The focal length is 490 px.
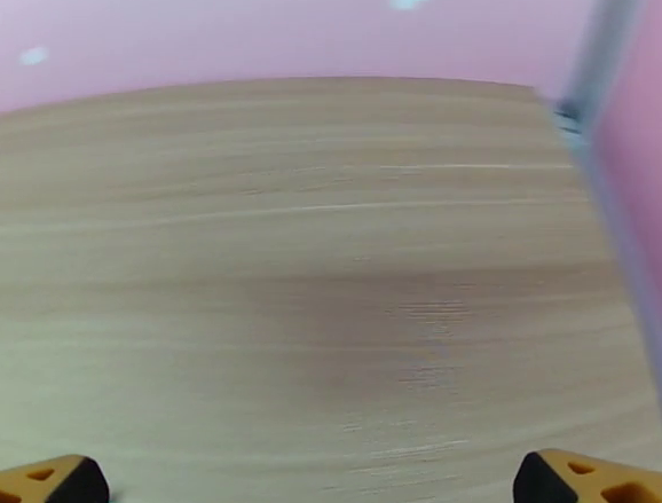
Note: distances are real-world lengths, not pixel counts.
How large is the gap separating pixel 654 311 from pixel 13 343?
2.026 ft

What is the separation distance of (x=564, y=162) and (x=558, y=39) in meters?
0.166

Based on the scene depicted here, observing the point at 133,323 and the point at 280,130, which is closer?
the point at 133,323

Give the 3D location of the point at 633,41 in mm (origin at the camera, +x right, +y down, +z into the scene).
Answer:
(359, -243, 431)

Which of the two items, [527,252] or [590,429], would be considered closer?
[590,429]

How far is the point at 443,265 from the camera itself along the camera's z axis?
38.8 cm

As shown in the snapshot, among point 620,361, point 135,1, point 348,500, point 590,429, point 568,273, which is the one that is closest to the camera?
point 348,500

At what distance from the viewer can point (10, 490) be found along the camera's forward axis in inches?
2.56

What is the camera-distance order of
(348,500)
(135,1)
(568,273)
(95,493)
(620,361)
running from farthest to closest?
(135,1), (568,273), (620,361), (348,500), (95,493)

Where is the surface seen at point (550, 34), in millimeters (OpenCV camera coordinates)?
(269, -260, 490)

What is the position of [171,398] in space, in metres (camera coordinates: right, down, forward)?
(-0.112, 0.104, 0.317)

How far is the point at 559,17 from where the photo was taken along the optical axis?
470mm

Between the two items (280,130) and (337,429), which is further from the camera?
(280,130)

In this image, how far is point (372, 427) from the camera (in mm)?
310

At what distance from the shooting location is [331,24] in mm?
486

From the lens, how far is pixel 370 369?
1.099ft

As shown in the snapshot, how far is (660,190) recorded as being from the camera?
1.379 feet

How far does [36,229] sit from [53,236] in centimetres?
2.6

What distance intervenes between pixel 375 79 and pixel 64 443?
48.7 cm

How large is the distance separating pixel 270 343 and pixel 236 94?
0.301m

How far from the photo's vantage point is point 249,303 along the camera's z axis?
0.364m

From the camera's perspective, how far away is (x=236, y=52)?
506 mm

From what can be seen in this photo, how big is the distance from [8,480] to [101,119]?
1.668 ft
